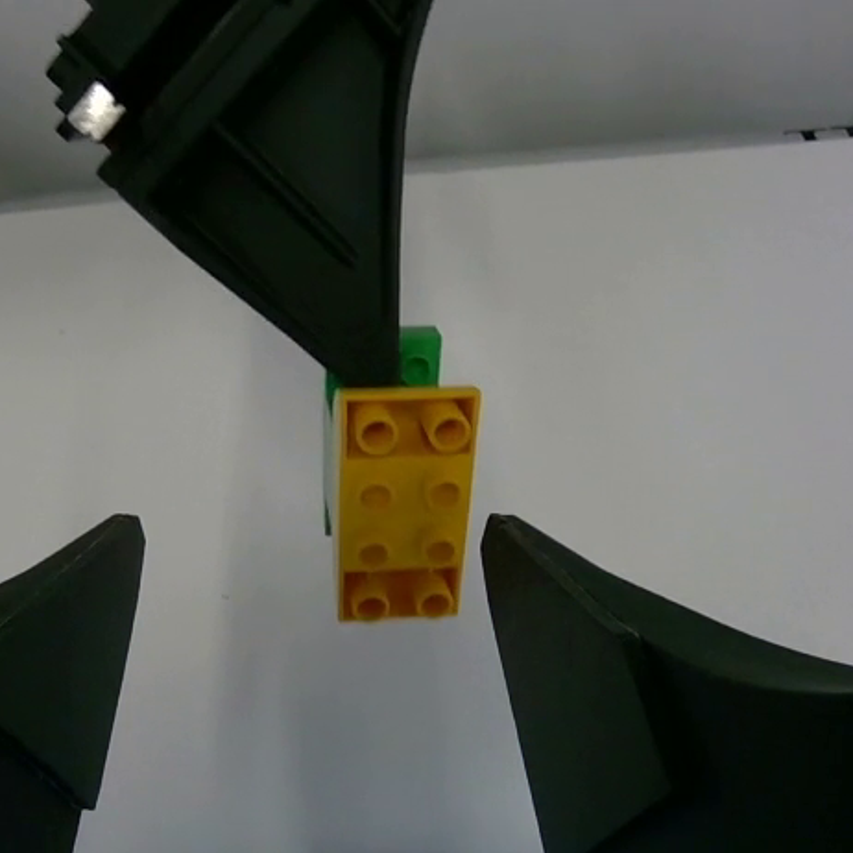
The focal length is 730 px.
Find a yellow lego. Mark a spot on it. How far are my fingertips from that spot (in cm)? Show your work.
Where the fingertips would meet: pixel (310, 539), depth: about 14.9 cm
Yellow lego: pixel (403, 438), depth: about 16.2 cm
Forward = object depth - fingertip depth = 16.2 - 14.9 = 1.3 cm
Right of the fingertips: about 2.0 cm
Down from the fingertips: about -2.0 cm
Distance = sqrt(forward^2 + right^2 + down^2) = sqrt(1.3^2 + 2.0^2 + (-2.0)^2) = 3.1 cm
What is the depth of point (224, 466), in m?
0.399
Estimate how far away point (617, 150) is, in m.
0.502
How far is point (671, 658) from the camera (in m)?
0.078
